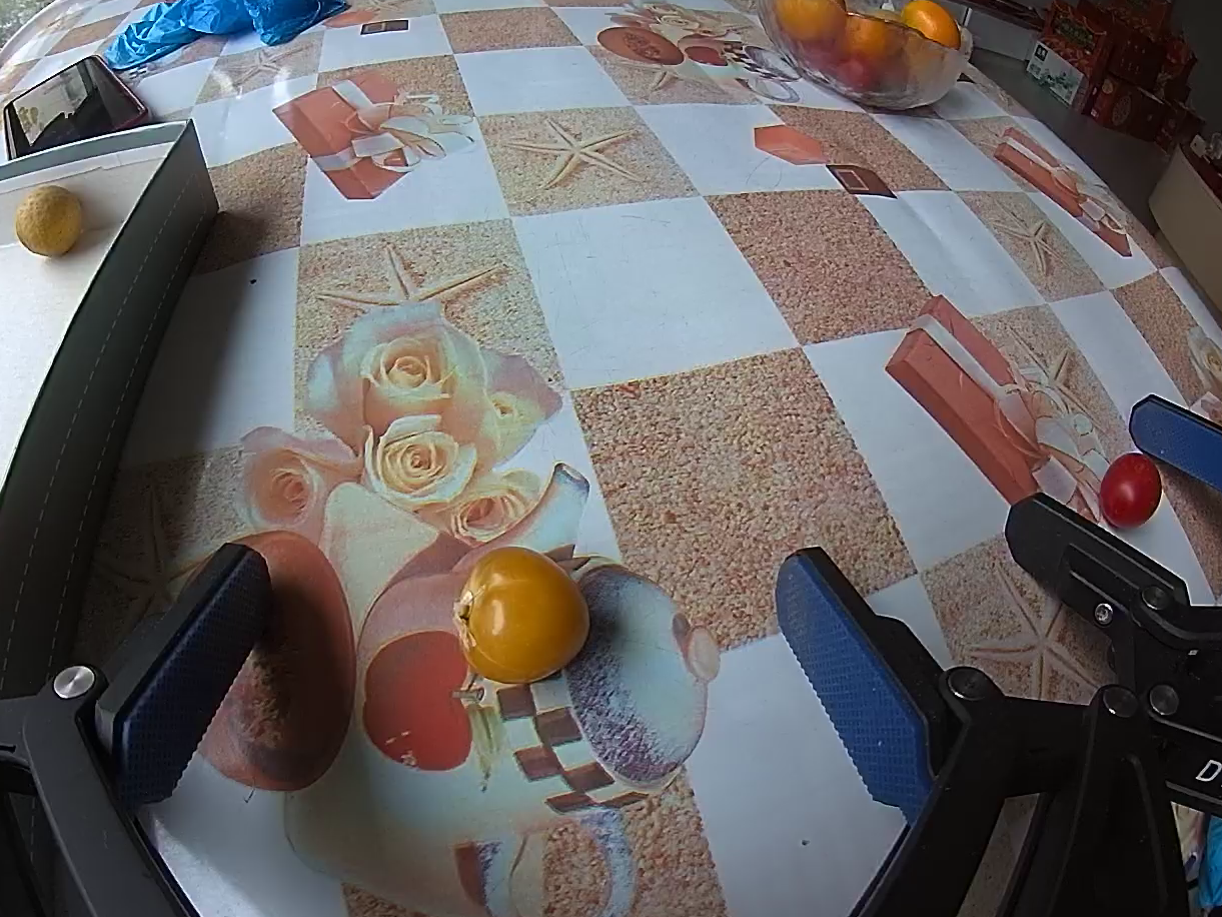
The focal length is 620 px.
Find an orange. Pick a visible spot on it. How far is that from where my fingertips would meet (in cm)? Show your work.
Where the fingertips would meet: pixel (522, 536), depth ≈ 13.1 cm
Orange: pixel (518, 610), depth ≈ 9.3 cm
Forward = object depth − fingertip depth = 9.3 − 13.1 = -3.8 cm
Right of the fingertips ≈ 0.0 cm
Down from the fingertips ≈ 0.2 cm
Total distance = √(forward² + right² + down²) = √((-3.8)² + 0.0² + 0.2²) = 3.8 cm
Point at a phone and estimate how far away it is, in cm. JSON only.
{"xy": [85, 99], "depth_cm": 24.4}
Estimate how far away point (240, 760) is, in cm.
8.8
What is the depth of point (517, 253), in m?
0.170
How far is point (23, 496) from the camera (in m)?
0.086
